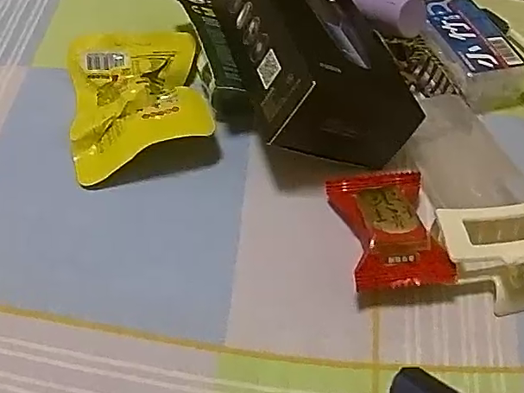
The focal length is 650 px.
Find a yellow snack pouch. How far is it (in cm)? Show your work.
Location: (135, 103)
Edge pixels: (73, 113), (207, 98)
Size in pixels = √((207 − 73)² + (113 − 98)²) = 135 px
True size ≈ 7.7 cm
Depth = focal length × true size ÷ size in pixels = 650 × 7.7 ÷ 135 = 37.1 cm
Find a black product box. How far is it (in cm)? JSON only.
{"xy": [318, 60], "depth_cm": 30.0}
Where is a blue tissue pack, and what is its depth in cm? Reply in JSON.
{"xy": [471, 47], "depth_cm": 36.7}
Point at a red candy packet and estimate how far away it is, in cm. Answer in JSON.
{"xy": [390, 229], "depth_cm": 29.1}
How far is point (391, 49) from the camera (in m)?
0.380
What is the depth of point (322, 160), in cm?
34.9
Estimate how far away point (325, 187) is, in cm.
32.6
